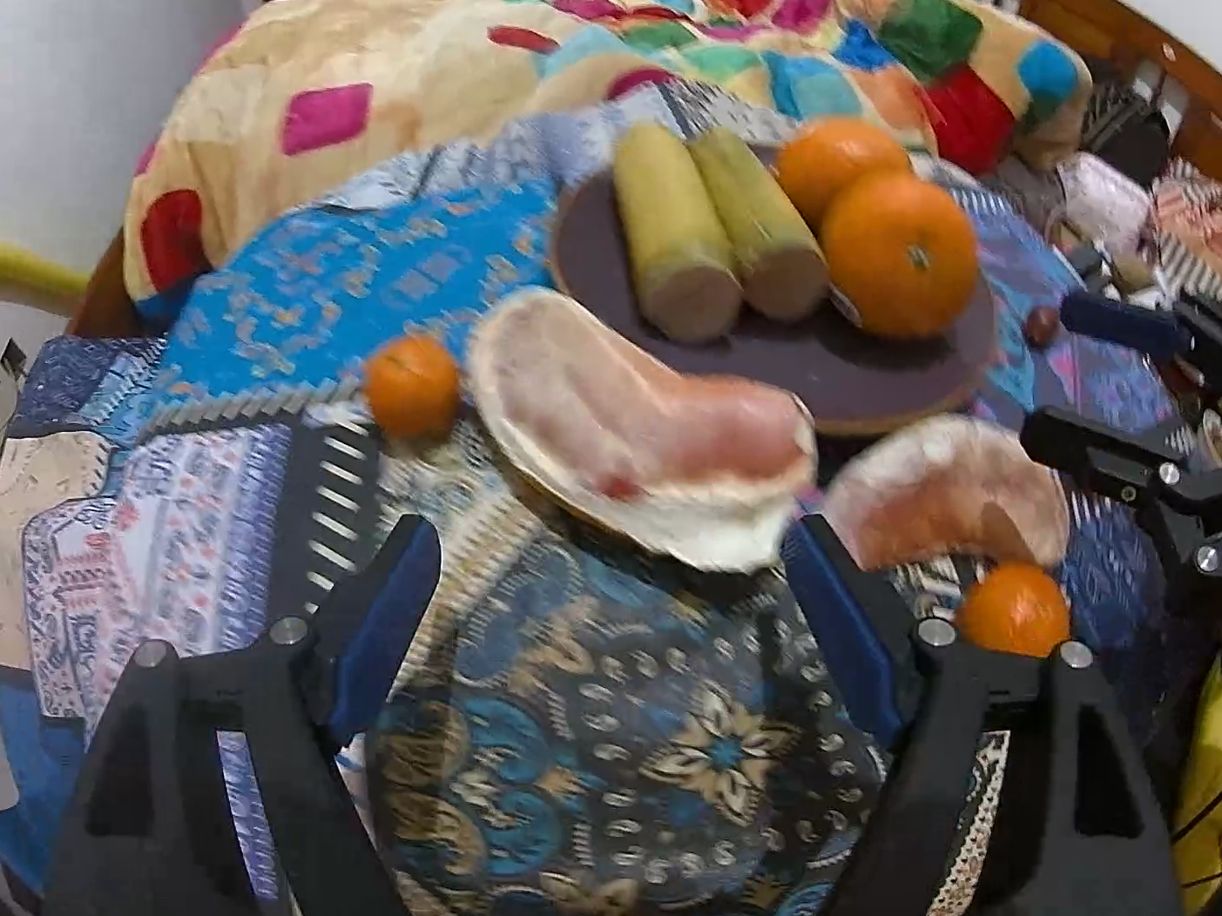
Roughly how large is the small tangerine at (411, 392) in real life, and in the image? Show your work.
Physical size ≈ 3.4 cm
Endpoints: (411, 334), (411, 441)
Size in the image = 441 - 334 = 107 px
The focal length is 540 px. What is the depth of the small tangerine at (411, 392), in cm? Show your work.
Distance = focal length × physical size / size in the image = 540 × 3.4 / 107 = 17.2 cm
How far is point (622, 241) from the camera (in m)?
0.221
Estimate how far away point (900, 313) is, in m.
0.165
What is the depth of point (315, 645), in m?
0.066
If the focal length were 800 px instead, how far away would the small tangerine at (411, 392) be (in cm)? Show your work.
Distance = focal length × physical size / size in the image = 800 × 3.4 / 107 = 25.4 cm
